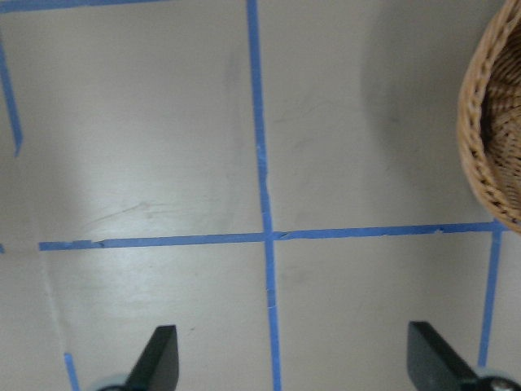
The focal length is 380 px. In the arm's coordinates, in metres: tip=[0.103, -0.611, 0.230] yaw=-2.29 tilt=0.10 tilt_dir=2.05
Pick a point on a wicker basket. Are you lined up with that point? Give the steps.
Wicker basket: at (489, 110)
Going straight down, the gripper lands at: (282, 205)
Gap right in the picture ≈ 0.191 m
Gap up in the picture ≈ 0.090 m
Picture right, in the arm's axes = (cos(yaw), sin(yaw)) = (cos(-2.29), sin(-2.29)) = (-0.659, -0.752)
Picture up, in the arm's axes = (-sin(yaw), cos(yaw)) = (0.752, -0.659)
Move = gap right × picture right + gap up × picture up = 0.191 × (-0.659, -0.752) + 0.090 × (0.752, -0.659) = (-0.058, -0.203) m
Goal = tip + move = (0.103, -0.611) + (-0.058, -0.203) = (0.045, -0.814) m
Length of the move = √((-0.058)² + (-0.203)²) = 0.211 m
Lined up (within 0.02 m)? 0.211 ≥ 0.02, so no
